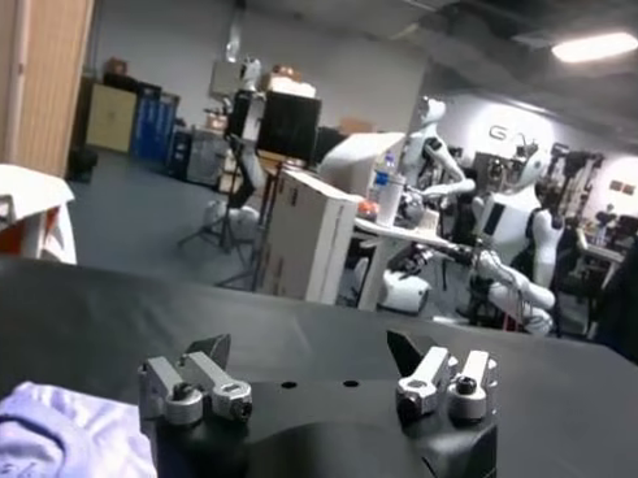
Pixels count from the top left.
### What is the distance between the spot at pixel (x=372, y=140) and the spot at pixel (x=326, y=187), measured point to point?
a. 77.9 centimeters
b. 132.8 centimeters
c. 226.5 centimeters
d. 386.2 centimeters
b

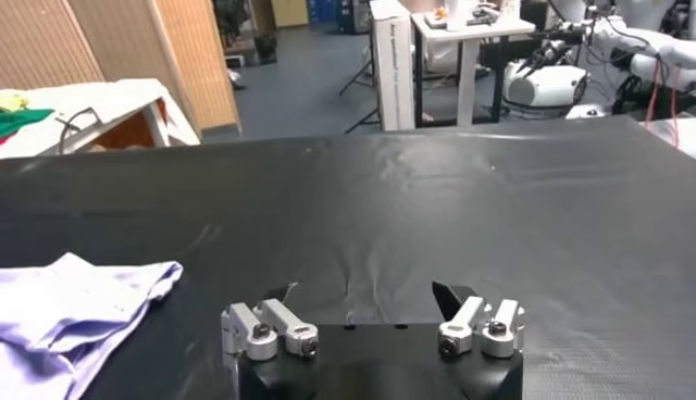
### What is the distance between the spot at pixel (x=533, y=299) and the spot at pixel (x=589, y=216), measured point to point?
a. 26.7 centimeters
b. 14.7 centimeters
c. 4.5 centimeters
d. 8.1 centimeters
b

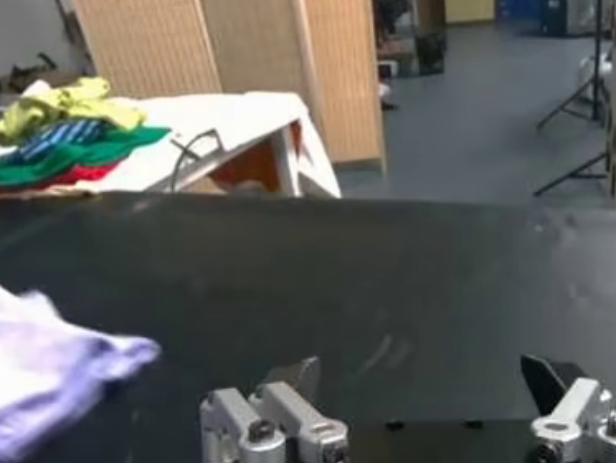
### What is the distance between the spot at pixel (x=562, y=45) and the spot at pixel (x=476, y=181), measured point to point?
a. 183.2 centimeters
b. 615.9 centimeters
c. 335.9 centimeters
c

